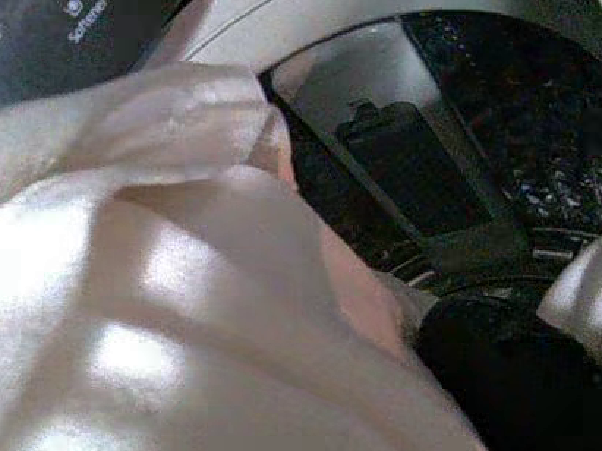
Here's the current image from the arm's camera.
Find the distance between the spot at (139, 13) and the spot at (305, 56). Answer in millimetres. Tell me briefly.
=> Best guess: 129 millimetres.
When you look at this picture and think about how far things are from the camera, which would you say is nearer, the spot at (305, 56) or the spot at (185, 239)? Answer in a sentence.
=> The nearer one is the spot at (185, 239).
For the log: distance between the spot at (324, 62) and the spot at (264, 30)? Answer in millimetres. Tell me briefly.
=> About 65 millimetres.
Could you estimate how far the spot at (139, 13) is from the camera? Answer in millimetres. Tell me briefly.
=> Approximately 375 millimetres.
